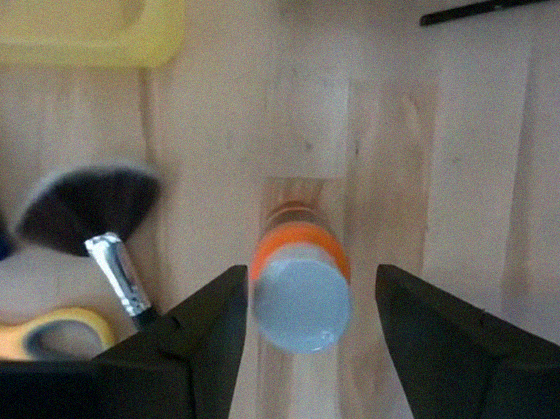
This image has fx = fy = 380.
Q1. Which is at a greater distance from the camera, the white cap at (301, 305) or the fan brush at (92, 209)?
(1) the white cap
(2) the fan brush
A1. (2) the fan brush

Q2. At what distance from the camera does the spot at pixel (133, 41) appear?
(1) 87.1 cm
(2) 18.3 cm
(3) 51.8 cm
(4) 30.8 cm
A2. (2) 18.3 cm

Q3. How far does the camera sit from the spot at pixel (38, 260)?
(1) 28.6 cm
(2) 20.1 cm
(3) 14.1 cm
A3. (2) 20.1 cm

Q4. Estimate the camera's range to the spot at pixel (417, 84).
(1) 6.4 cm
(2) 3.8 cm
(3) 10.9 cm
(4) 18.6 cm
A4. (4) 18.6 cm

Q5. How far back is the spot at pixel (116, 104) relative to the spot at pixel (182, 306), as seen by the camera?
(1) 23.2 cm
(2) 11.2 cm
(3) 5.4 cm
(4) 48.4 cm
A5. (2) 11.2 cm

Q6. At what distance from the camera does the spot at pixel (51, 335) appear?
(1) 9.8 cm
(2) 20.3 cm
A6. (2) 20.3 cm

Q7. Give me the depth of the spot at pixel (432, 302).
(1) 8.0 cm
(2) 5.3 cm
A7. (1) 8.0 cm

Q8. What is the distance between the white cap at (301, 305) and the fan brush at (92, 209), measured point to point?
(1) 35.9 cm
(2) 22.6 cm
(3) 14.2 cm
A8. (3) 14.2 cm

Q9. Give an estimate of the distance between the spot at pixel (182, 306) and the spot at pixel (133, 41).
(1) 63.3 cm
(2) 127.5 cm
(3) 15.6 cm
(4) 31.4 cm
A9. (3) 15.6 cm

